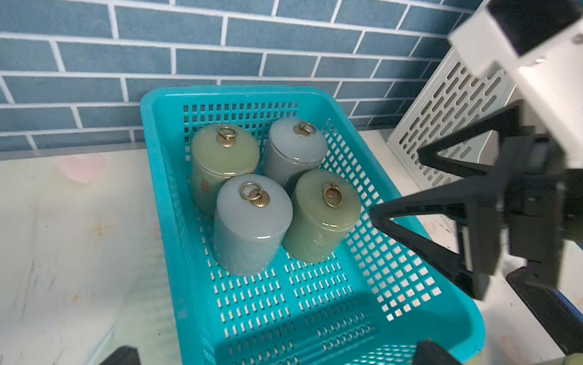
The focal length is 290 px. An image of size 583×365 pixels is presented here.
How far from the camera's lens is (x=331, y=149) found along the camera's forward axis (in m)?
0.425

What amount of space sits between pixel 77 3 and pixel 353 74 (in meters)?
0.399

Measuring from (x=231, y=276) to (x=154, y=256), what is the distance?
3.63 inches

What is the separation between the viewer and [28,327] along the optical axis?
0.843ft

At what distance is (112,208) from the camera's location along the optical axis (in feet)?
1.137

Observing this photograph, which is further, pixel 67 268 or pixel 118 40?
pixel 118 40

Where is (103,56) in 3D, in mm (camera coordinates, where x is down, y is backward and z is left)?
(-141, -334, 226)

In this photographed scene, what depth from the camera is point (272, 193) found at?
306 millimetres

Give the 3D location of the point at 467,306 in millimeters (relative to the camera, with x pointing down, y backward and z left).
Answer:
(109, -280, -165)

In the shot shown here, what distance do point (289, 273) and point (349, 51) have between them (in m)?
0.338

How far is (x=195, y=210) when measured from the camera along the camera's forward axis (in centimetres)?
37.6

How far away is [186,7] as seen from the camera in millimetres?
330

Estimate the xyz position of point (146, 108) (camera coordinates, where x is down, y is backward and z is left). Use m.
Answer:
(-0.076, -0.312, 0.162)

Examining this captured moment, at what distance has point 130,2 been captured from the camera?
30.4 cm

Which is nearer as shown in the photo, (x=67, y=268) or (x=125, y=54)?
(x=67, y=268)

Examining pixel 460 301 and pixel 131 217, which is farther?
pixel 131 217

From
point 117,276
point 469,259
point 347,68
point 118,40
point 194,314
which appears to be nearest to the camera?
point 469,259

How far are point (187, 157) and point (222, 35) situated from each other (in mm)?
160

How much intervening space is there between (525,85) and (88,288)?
1.244ft

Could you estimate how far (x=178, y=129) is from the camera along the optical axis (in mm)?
370

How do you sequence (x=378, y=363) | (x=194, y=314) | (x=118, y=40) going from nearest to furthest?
(x=194, y=314) < (x=378, y=363) < (x=118, y=40)

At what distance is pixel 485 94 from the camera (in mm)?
425

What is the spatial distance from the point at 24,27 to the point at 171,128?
169 millimetres
